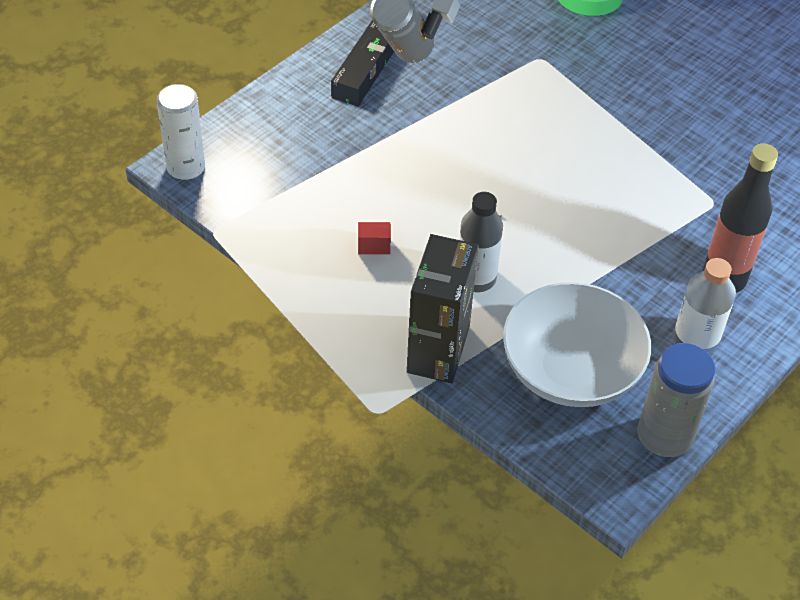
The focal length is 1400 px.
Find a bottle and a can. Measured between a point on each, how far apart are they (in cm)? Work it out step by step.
Bottle: pixel (745, 217), depth ≈ 171.2 cm
Can: pixel (402, 28), depth ≈ 167.5 cm
Gap across the image ≈ 47.5 cm
Depth gap = 171.2 − 167.5 = 3.7 cm
Total distance = √(gap across the image² + depth gap²) = √(47.5² + 3.7²) = 47.6 cm
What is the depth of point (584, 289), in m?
1.759
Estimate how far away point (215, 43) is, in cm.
342.1
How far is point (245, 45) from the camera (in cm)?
341.9
